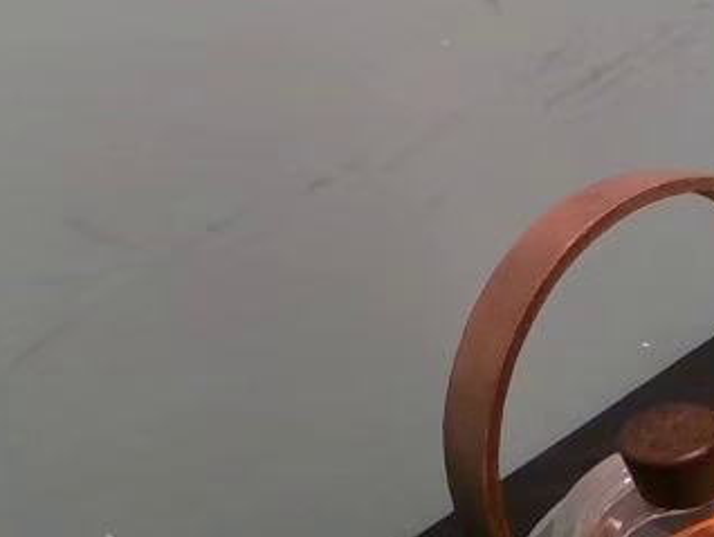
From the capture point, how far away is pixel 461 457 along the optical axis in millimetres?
194

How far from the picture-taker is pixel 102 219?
0.394 meters

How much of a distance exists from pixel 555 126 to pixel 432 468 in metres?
0.185

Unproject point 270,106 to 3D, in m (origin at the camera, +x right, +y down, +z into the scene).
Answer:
(-0.039, -0.073, 0.400)

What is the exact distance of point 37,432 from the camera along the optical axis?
0.413 m

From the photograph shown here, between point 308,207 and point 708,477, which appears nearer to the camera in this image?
point 708,477

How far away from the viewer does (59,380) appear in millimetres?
409

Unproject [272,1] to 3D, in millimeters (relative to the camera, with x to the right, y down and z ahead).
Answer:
(-37, -119, 388)

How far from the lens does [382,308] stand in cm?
43.9

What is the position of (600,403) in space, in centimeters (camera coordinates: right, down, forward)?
(13.0, 7.2, 48.4)

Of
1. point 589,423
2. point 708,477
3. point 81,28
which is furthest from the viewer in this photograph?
point 589,423

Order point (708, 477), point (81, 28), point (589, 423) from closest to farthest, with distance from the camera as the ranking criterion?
point (708, 477) < point (81, 28) < point (589, 423)

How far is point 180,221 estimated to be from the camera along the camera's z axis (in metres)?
0.403

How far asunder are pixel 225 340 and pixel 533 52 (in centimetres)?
20.2

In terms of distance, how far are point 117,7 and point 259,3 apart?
61 millimetres

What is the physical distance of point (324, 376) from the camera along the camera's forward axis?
1.449ft

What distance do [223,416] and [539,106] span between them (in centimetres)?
21.5

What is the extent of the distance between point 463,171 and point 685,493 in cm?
24.2

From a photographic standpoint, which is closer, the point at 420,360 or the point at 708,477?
the point at 708,477

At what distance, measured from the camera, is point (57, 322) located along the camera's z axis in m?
0.402

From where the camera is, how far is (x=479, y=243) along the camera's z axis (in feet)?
1.459

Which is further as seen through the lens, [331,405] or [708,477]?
[331,405]

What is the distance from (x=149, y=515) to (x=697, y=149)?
33.4cm
